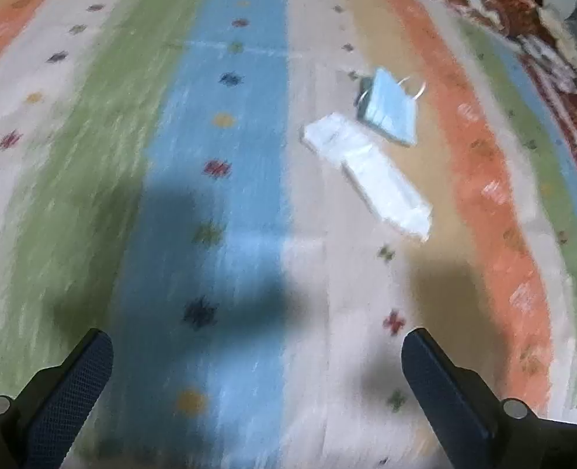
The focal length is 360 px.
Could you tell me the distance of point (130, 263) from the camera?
22.9 centimetres

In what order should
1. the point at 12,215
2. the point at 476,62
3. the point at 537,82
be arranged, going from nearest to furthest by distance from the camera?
1. the point at 12,215
2. the point at 476,62
3. the point at 537,82

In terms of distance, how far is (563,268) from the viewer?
37.9 cm

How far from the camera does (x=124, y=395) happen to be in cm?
19.1

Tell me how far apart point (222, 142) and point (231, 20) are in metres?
0.21

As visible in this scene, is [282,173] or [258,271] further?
[282,173]

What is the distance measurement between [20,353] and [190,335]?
120mm

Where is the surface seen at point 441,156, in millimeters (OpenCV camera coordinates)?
(178, -90, 383)

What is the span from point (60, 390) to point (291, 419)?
0.17 meters

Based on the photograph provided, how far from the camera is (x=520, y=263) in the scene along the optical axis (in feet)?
1.16

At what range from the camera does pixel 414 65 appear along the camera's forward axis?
18.28 inches

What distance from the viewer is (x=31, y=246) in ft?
0.69

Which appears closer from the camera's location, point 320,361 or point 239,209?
point 320,361

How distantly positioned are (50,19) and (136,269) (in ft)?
1.18

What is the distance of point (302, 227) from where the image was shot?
0.921ft

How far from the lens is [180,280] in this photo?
0.23 m

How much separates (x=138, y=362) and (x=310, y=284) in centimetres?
13.2

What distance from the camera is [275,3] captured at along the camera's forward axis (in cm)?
43.6

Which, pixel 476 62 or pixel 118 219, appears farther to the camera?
pixel 476 62

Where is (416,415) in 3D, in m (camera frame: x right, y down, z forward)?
(0.101, 0.137, 0.238)

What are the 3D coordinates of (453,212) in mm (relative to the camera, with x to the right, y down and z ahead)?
(173, -23, 347)

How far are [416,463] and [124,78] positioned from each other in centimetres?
43.7

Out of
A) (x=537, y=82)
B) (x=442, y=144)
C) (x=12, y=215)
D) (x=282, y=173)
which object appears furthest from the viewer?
(x=537, y=82)
